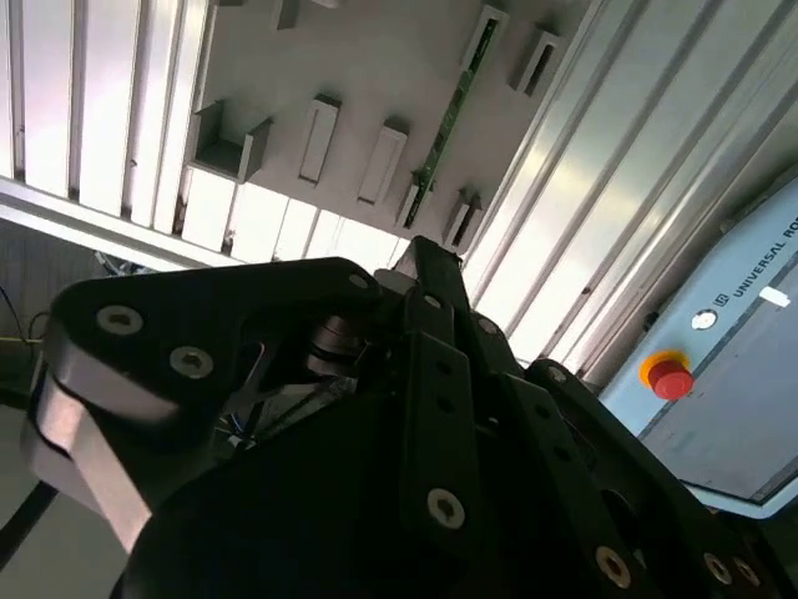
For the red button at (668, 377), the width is 2.7 centimeters.
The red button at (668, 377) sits 35.6 centimeters from the camera.
